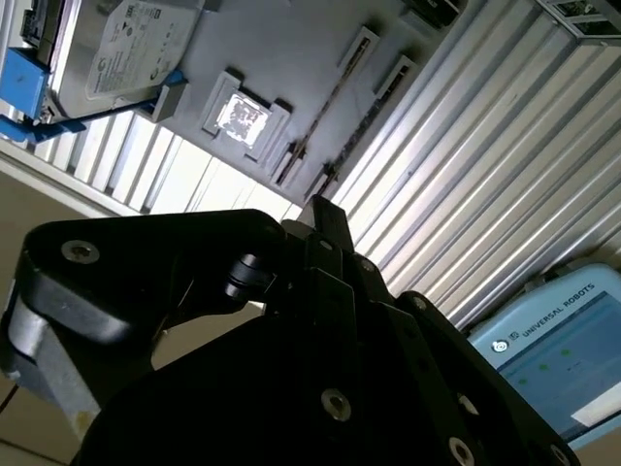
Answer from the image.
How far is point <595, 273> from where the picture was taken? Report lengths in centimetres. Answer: 34.8 cm
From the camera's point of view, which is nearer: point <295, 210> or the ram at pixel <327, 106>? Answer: The ram at pixel <327, 106>
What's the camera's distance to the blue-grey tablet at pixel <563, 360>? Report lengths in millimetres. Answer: 393 mm
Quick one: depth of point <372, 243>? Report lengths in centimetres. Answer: 38.9 cm
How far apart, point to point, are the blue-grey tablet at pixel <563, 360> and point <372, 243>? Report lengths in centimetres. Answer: 23.4 cm
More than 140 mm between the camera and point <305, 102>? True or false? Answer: True
